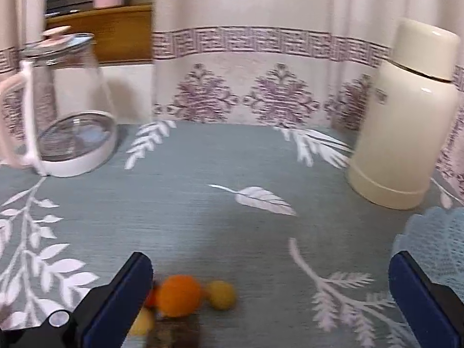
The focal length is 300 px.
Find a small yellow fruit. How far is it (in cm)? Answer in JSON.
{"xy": [222, 294], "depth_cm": 23.4}
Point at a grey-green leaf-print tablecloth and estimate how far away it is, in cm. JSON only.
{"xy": [252, 155], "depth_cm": 45.1}
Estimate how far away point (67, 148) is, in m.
0.351
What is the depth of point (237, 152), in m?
0.453
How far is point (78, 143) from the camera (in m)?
0.363
